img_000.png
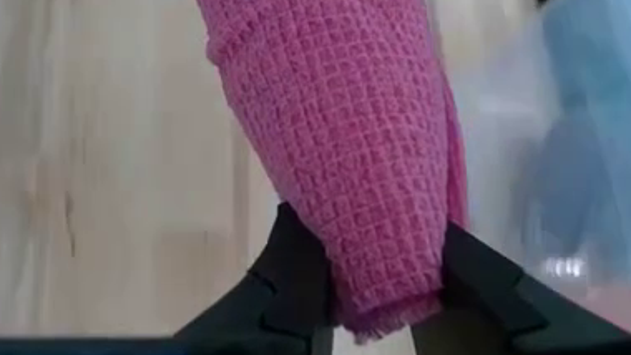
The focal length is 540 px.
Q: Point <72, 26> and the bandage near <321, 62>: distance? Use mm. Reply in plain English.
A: Approximately 220 millimetres.
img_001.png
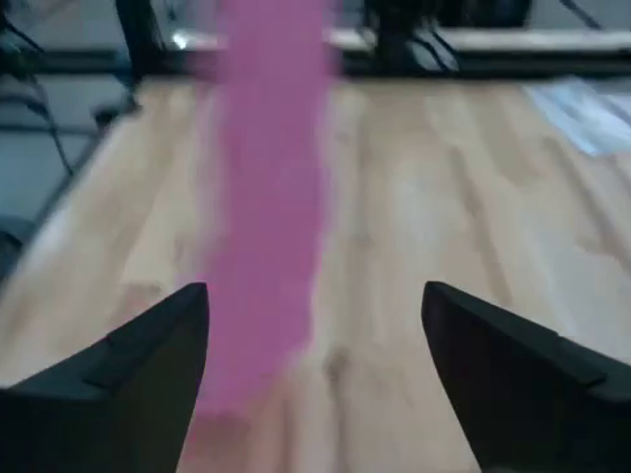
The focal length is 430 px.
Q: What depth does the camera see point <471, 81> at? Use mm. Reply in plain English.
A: Roughly 610 millimetres from the viewpoint.
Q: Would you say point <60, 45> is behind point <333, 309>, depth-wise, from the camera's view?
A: Yes
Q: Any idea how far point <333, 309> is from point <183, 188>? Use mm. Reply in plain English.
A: Looks like 212 millimetres.
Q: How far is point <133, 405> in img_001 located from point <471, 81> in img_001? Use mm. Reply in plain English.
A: Best guess: 647 millimetres.
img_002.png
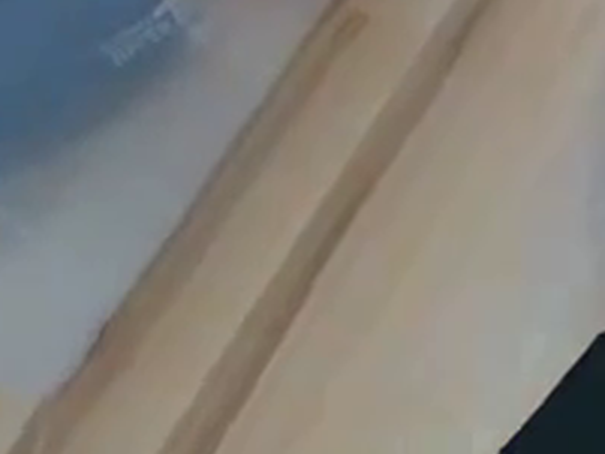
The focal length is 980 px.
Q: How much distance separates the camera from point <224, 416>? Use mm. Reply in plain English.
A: Estimated at 291 millimetres.
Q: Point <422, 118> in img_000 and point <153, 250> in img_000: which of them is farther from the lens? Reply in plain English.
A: Point <153, 250> in img_000 is further away.
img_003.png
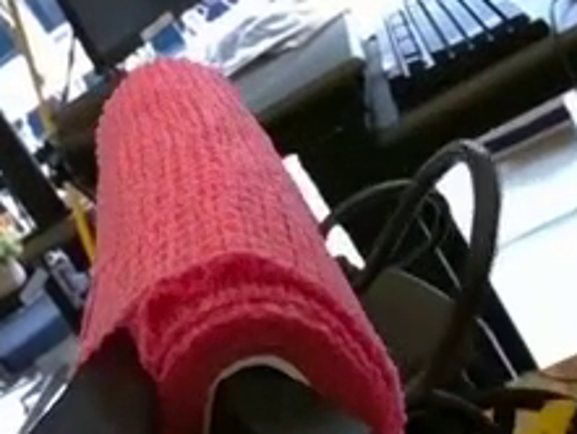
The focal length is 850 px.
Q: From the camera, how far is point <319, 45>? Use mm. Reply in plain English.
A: 1045 millimetres or so.
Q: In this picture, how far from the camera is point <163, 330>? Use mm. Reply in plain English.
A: Roughly 93 millimetres from the viewpoint.
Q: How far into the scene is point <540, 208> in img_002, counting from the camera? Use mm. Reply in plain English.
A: Depth: 280 millimetres.
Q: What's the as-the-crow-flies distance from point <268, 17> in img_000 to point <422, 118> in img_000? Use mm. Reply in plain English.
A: I get 33 millimetres.
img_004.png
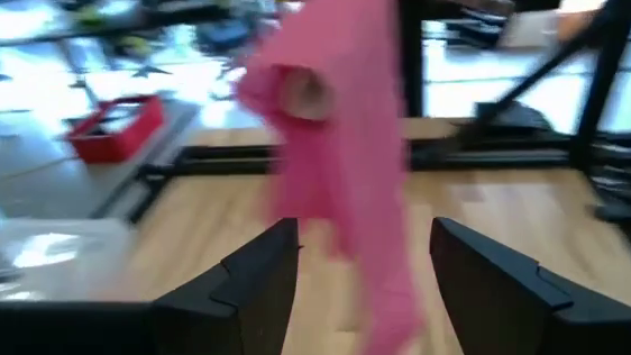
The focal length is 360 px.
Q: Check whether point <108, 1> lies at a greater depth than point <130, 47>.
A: No
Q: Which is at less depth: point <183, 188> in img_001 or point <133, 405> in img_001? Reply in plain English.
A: Point <133, 405> in img_001 is closer to the camera.
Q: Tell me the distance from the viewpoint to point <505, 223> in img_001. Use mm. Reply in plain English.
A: Close to 406 millimetres.
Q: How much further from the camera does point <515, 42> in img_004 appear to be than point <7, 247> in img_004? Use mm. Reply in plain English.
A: 2346 millimetres behind.
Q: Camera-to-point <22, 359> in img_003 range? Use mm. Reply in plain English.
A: 2889 millimetres, roughly.
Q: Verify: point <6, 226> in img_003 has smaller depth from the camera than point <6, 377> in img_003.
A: Yes
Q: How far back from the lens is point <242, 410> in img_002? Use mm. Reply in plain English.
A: Close to 289 millimetres.
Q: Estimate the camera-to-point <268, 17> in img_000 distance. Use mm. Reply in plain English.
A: Looks like 96 millimetres.
